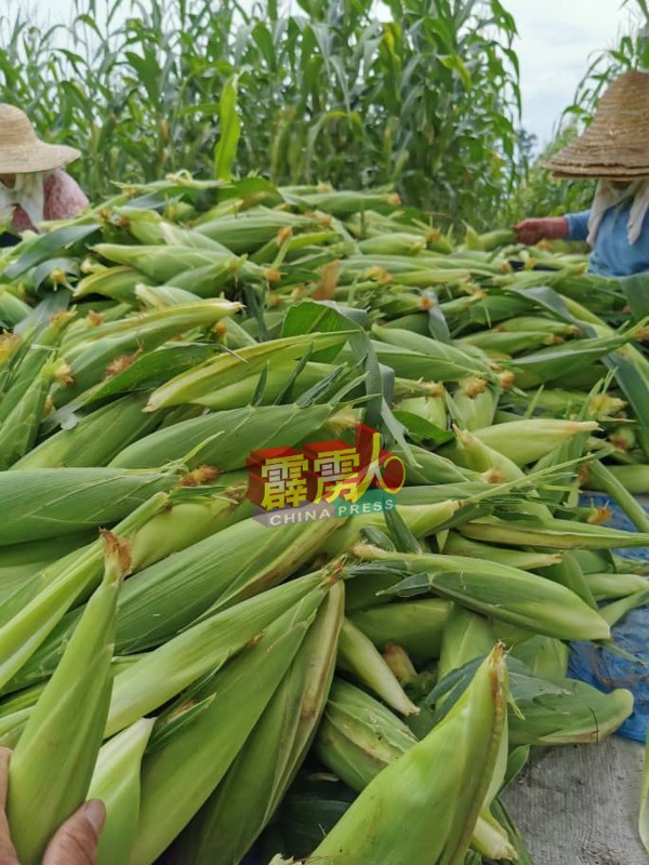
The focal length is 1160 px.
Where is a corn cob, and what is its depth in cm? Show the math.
Position in the image: (195, 584)
Edge pixels: (23, 671), (334, 522)
Size in the image = sqrt((334 - 23)**2 + (671 - 522)**2) = 345 px
Actual size ~ 26.0 cm
Depth = focal length * actual size / size in the image = 1160 * 26.0 / 345 = 87.4 cm
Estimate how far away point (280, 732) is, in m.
0.840
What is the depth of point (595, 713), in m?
0.927
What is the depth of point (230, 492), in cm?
91.9
